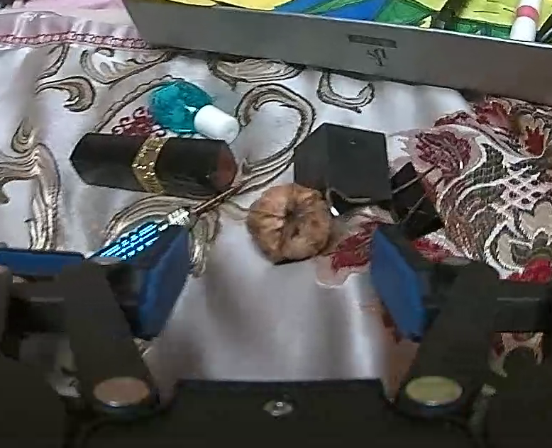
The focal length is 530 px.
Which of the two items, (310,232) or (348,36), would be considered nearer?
(310,232)

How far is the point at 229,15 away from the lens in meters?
0.295

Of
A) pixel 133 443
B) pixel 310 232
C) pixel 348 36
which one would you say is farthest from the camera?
pixel 348 36

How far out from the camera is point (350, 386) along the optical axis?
0.065 metres

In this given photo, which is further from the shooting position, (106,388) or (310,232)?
(310,232)

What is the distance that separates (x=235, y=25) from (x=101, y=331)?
0.845ft

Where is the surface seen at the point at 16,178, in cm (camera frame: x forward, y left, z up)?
(28.4, 14.9, 2.2)

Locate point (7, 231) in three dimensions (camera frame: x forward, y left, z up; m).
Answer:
(0.258, 0.140, -0.009)

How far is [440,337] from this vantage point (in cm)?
7.5

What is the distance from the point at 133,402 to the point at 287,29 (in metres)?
0.257

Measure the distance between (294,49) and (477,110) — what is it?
107 millimetres

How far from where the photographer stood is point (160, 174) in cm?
23.9

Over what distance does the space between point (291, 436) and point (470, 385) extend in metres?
0.024

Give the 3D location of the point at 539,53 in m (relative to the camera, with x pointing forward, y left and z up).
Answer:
(0.220, -0.124, 0.075)

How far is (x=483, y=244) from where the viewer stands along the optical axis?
0.206 metres

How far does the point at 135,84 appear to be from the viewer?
325mm

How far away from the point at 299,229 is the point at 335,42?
0.120m

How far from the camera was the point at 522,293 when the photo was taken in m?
0.087

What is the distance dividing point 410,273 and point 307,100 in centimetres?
19.7

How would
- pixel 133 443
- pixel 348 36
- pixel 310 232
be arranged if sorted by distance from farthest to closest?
1. pixel 348 36
2. pixel 310 232
3. pixel 133 443

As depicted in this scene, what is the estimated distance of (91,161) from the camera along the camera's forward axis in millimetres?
259

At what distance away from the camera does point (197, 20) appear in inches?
12.13
